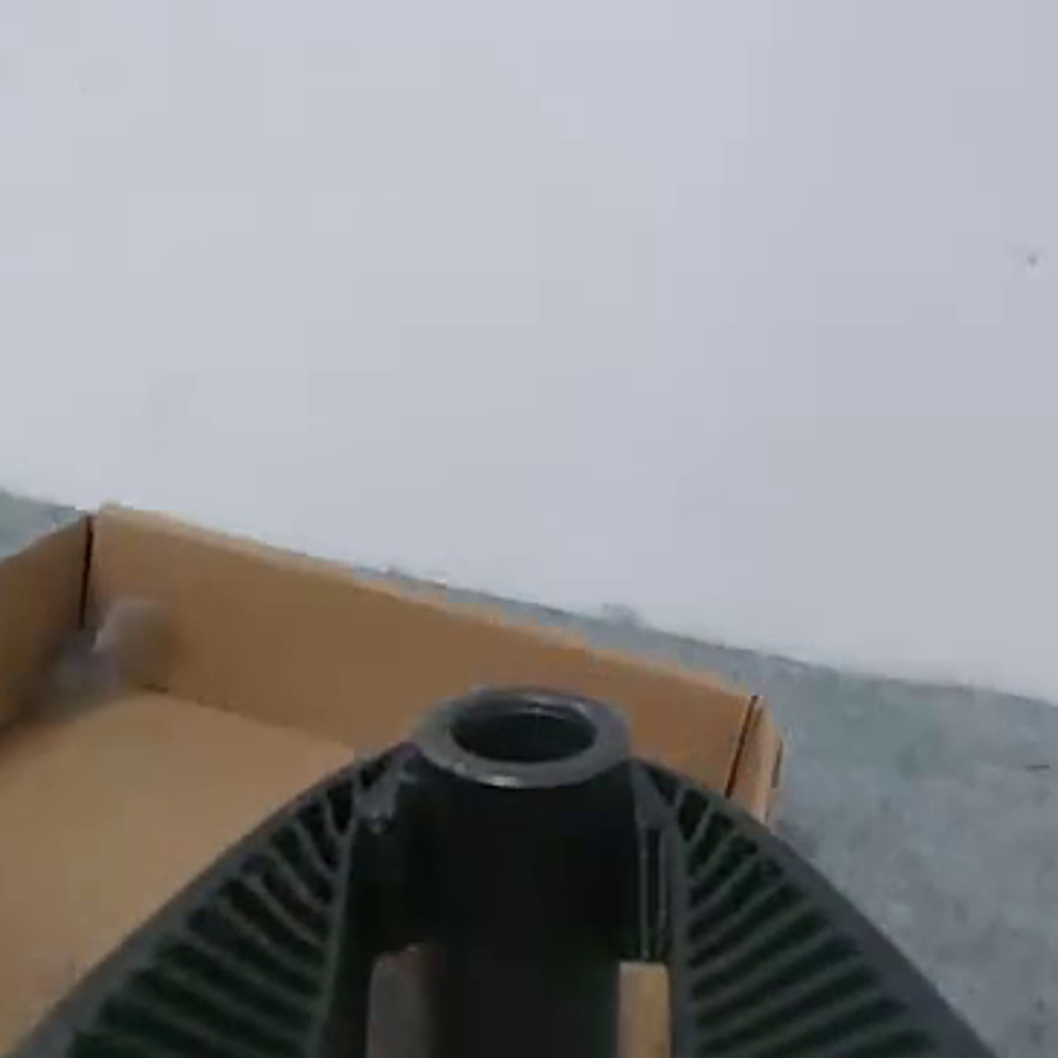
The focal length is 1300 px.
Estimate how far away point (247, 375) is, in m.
0.38
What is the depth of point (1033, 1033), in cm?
24.9
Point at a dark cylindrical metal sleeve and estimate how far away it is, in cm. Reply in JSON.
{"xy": [549, 894], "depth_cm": 11.7}
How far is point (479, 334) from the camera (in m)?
0.36
